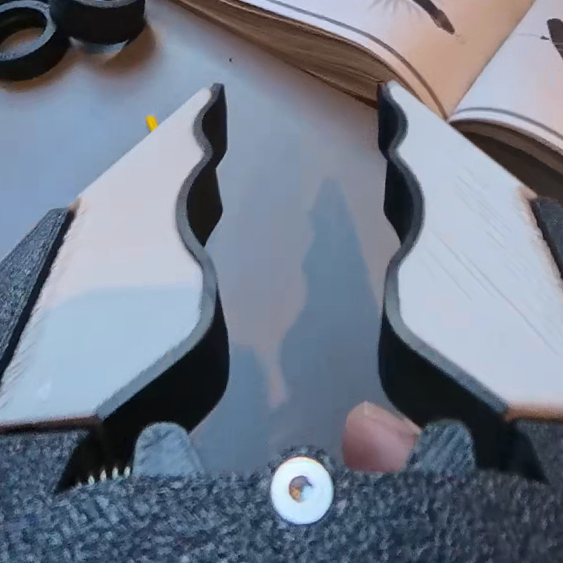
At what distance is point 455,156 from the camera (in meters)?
0.102

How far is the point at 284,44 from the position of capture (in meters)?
0.232

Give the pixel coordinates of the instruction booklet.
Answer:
(465, 3)

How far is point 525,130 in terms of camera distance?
0.185 metres

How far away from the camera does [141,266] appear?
8.4cm

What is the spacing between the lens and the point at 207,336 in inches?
2.97

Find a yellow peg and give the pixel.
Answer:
(151, 121)

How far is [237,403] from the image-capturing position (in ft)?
0.639
